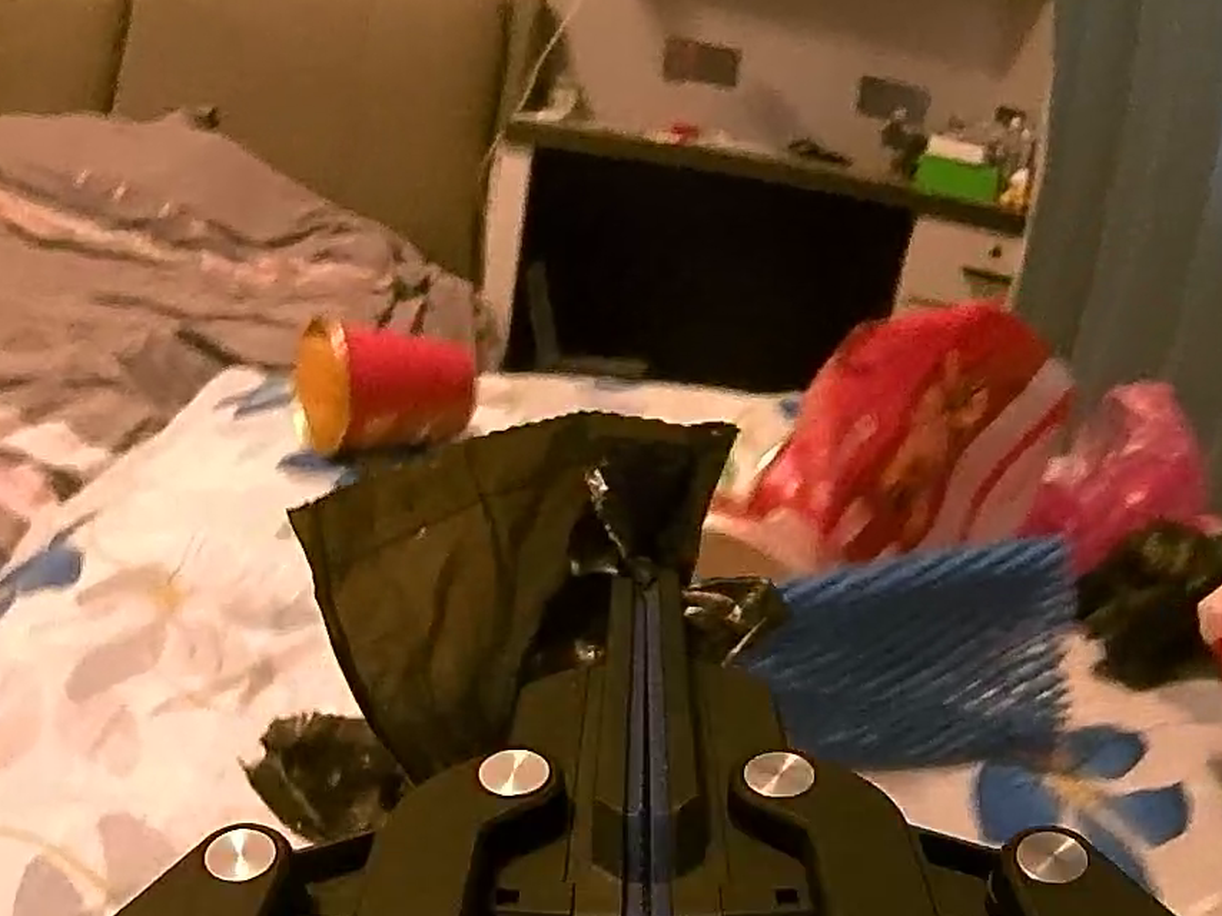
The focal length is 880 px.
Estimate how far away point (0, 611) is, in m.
0.275
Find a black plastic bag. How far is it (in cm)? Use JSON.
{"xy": [485, 580], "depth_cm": 12.5}
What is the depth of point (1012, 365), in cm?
32.1
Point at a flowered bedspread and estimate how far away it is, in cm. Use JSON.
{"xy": [83, 666], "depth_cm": 24.7}
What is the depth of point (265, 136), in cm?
158.8
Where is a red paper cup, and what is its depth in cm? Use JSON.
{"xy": [385, 382], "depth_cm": 42.1}
